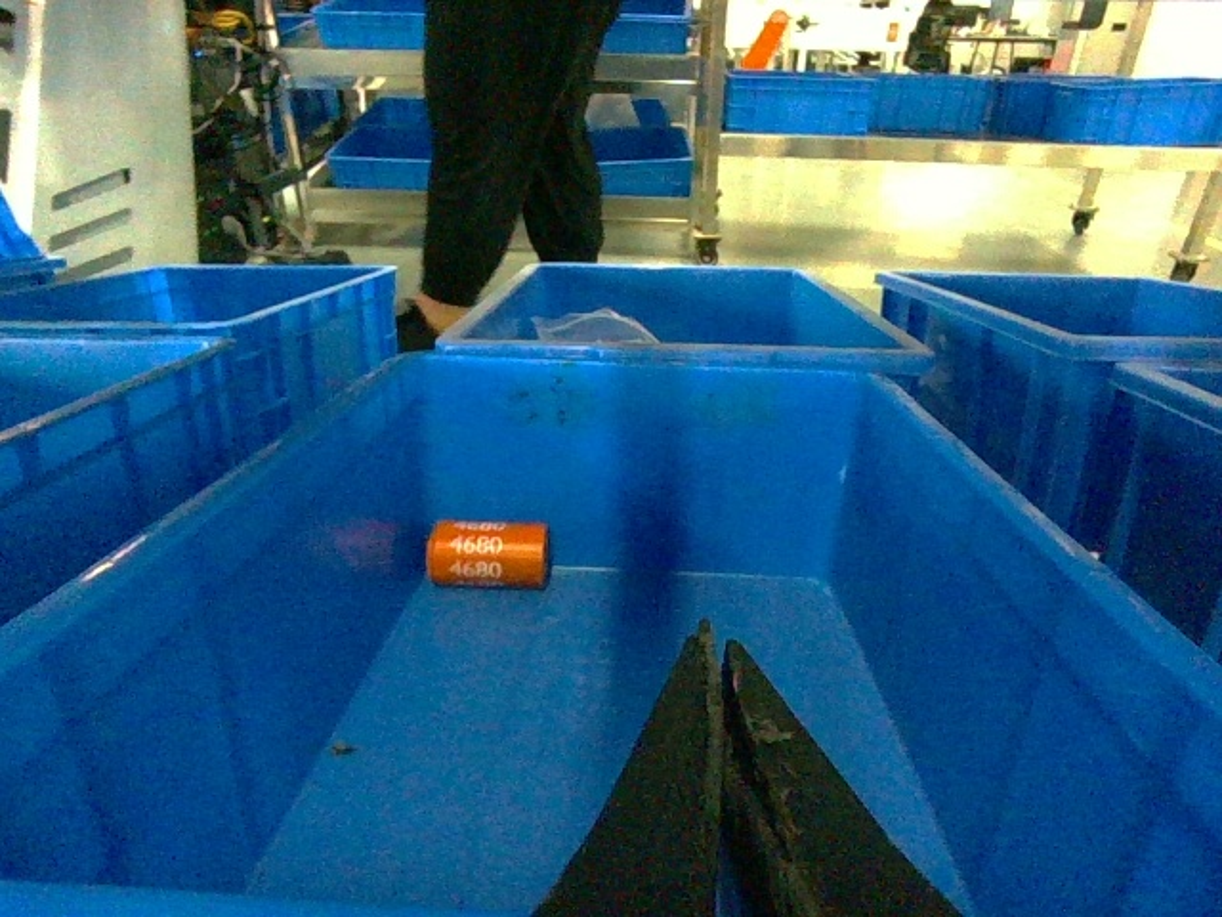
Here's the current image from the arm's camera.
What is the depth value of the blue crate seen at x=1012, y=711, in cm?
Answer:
28.2 cm
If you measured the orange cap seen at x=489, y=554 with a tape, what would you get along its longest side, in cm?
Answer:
7.9 cm
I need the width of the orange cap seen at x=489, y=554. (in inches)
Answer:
1.7 in
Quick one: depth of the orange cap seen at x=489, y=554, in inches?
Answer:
20.1 in
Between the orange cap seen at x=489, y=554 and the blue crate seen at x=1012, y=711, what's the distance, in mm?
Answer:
328 mm
